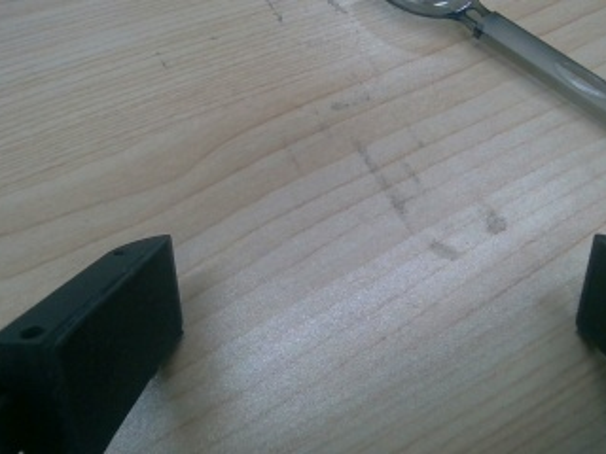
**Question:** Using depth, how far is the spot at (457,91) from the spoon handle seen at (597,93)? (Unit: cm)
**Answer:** 4.1 cm

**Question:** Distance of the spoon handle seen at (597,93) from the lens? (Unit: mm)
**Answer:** 116 mm

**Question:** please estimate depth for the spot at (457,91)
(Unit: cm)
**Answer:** 12.6 cm

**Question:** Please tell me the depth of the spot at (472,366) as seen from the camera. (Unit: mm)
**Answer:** 92 mm

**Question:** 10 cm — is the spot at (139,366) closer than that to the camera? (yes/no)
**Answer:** yes

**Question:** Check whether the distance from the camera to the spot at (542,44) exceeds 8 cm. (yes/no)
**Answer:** yes

